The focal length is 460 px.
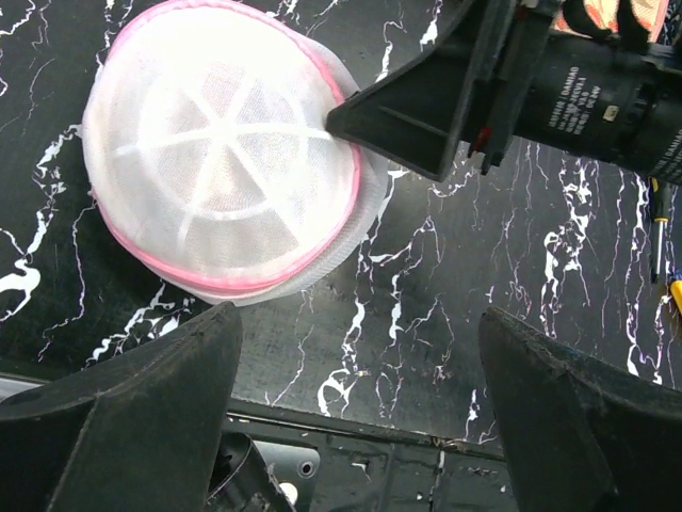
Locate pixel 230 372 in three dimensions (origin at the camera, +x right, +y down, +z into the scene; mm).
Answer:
(-33, 35, 140)

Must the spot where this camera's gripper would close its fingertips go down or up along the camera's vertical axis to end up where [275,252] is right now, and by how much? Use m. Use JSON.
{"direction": "up", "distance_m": 0.021}

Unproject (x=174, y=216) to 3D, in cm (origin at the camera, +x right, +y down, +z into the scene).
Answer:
(-8.5, -2.0, 24.0)

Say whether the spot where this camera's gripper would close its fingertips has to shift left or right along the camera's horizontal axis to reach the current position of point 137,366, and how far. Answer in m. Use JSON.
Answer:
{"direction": "left", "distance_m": 0.046}

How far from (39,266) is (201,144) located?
5.22 inches

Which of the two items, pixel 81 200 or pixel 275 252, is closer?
pixel 275 252

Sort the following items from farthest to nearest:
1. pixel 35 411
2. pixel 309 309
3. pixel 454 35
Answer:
pixel 309 309 > pixel 454 35 > pixel 35 411

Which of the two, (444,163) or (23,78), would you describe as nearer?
(444,163)

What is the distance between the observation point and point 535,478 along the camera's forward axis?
99mm

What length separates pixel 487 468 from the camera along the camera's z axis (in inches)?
15.72

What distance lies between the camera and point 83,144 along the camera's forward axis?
26.9 centimetres

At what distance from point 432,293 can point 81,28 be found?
0.32m

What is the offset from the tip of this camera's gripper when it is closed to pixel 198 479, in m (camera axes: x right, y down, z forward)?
(-0.040, 0.035, -0.036)

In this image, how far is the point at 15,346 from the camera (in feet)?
0.90

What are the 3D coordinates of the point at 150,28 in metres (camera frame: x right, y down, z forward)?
(-0.102, -0.123, 0.253)

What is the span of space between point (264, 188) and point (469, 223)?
235 millimetres

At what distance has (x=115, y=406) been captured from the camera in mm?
77

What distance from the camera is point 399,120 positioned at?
24.1 centimetres

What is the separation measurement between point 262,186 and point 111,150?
0.09m

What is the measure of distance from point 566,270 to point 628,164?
257 mm

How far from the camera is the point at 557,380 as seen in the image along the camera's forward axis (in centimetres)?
8.7

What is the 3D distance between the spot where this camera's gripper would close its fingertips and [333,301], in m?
0.21

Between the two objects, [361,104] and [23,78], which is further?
[23,78]

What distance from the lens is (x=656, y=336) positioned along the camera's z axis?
1.667ft

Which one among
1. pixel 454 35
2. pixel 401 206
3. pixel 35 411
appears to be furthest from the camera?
pixel 401 206

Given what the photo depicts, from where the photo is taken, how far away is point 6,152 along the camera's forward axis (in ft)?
0.93

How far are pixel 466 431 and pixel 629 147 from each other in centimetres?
27.1
